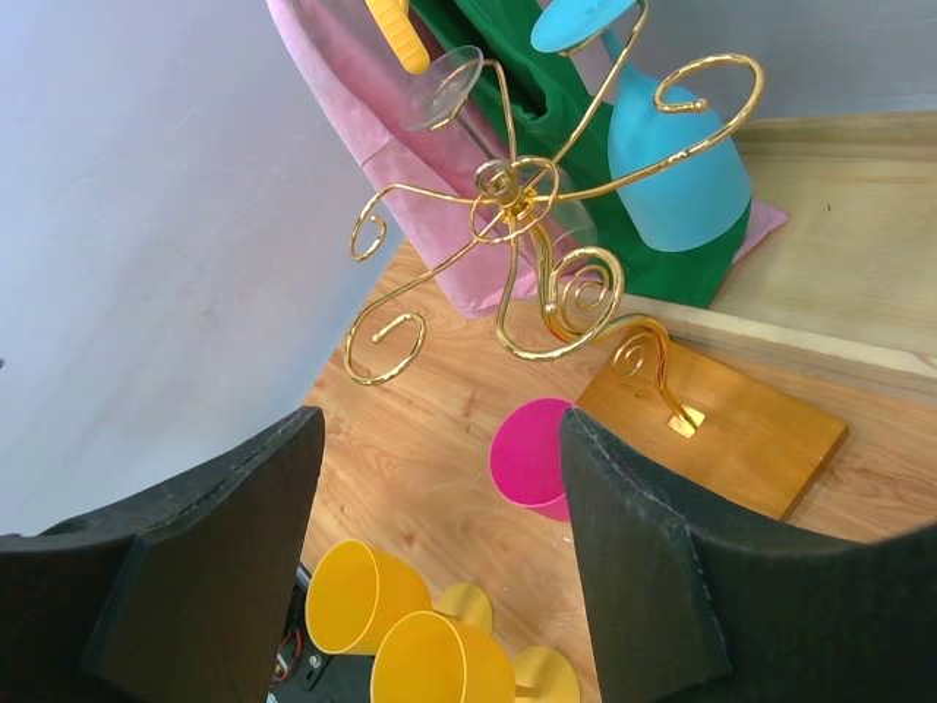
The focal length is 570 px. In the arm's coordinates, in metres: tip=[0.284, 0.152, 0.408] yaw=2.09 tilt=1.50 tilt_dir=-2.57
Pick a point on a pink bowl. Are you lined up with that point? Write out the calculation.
Pink bowl: pixel (524, 445)
Where the gripper would land, going straight down: (756, 634)
Gap right in the image ≈ -0.108 m
Gap up in the image ≈ 0.124 m
Image right, in the arm's axes = (cos(yaw), sin(yaw)) = (cos(2.09), sin(2.09)) = (-0.496, 0.868)
Image up, in the arm's axes = (-sin(yaw), cos(yaw)) = (-0.868, -0.496)
Move = gap right × image right + gap up × image up = -0.108 × (-0.496, 0.868) + 0.124 × (-0.868, -0.496) = (-0.054, -0.155) m
Goal = tip + move = (0.284, 0.152) + (-0.054, -0.155) = (0.230, -0.003) m
Length of the move = √((-0.054)² + (-0.155)²) = 0.164 m
Lined up (within 0.02 m)? 0.164 ≥ 0.02, so no
